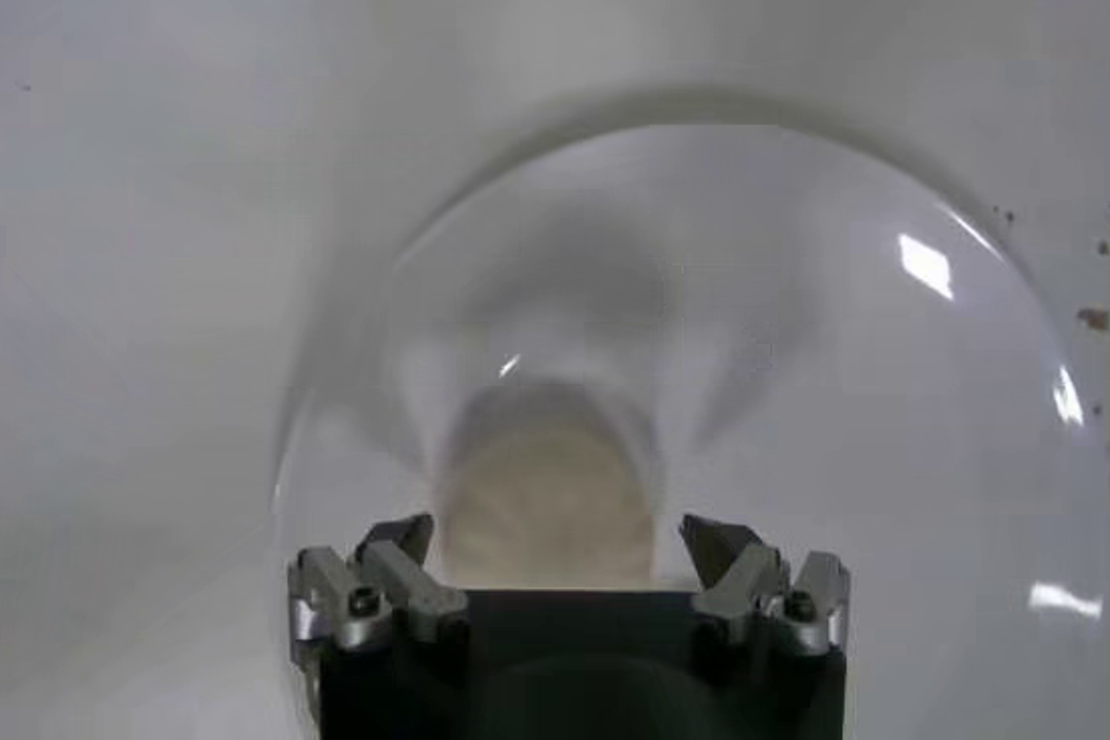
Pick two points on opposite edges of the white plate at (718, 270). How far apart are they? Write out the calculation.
Real size ≈ 31.7 cm
Edge pixels: (356, 285), (1105, 523)
Size in pixels = √((1105 - 356)² + (523 - 285)²) = 786 px
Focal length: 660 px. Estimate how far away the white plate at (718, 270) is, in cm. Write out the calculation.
Distance = focal length · real size / size in pixels = 660 · 31.7 / 786 = 26.6 cm
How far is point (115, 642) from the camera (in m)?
0.25
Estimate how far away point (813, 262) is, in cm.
25.0
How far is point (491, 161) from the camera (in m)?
0.25
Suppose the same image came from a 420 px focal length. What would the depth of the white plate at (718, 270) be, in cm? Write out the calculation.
Distance = focal length · real size / size in pixels = 420 · 31.7 / 786 = 16.9 cm
